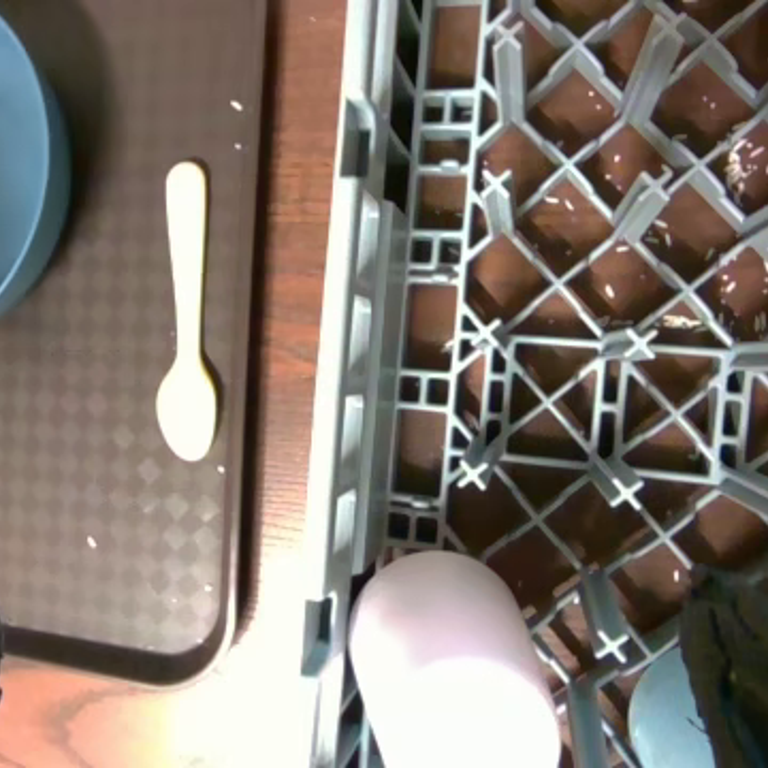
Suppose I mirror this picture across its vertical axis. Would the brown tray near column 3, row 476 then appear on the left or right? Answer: Right.
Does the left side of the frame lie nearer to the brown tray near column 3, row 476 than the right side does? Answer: Yes.
